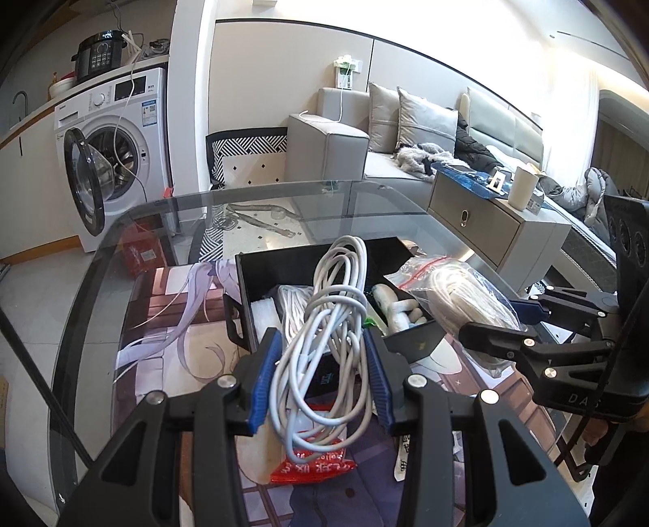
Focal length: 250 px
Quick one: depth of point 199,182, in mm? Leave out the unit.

1040

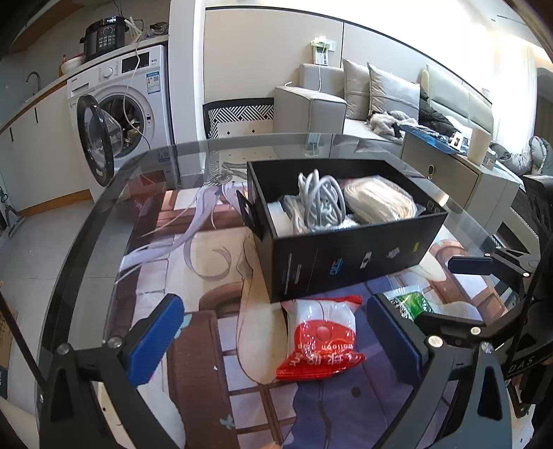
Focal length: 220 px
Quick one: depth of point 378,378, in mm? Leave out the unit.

121

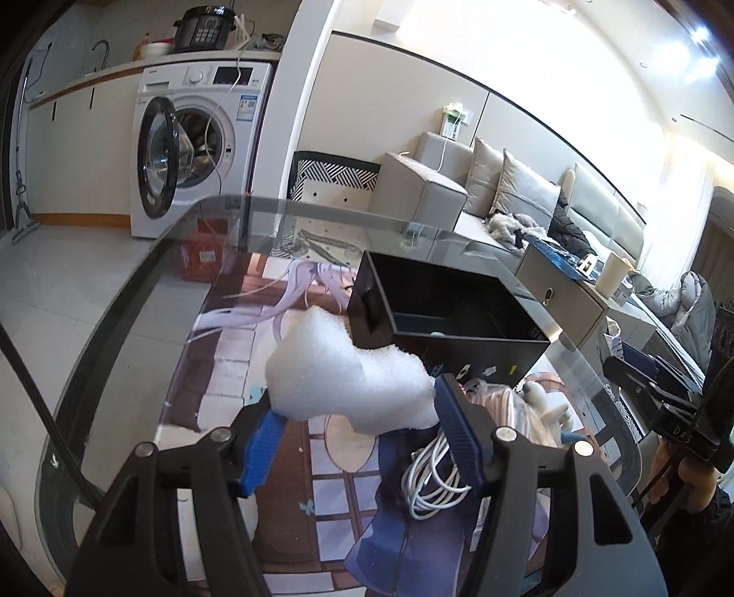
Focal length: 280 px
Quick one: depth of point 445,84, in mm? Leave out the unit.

1279

